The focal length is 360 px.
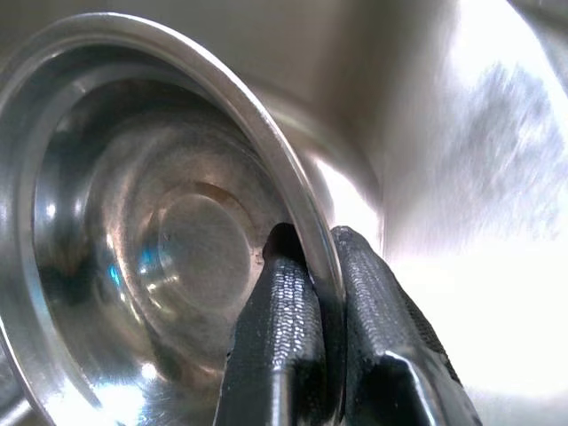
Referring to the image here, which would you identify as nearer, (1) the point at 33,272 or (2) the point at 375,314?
(2) the point at 375,314

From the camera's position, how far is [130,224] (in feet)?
0.483

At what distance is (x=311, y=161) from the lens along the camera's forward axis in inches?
15.24

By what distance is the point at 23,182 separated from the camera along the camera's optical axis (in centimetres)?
13.3

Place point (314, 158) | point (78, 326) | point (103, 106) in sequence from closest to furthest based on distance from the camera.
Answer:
point (103, 106) → point (78, 326) → point (314, 158)

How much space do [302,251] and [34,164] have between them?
115 mm

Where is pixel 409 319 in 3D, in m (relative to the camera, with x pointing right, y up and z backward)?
(0.021, -0.019, -0.061)

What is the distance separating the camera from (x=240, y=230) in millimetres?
127

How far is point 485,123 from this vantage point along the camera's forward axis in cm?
21.8

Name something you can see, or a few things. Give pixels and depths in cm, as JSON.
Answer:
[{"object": "steel bowl", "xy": [160, 222], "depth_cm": 14.3}]

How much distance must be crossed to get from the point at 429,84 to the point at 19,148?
10.11 inches

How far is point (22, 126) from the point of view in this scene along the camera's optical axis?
0.394 ft

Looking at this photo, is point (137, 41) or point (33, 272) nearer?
point (137, 41)

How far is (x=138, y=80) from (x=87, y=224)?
6.9 cm

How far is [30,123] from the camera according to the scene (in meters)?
0.121

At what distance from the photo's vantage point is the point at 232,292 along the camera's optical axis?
13.2cm

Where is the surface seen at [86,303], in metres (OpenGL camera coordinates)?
(-0.082, -0.039, -0.147)

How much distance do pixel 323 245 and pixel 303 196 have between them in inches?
0.39
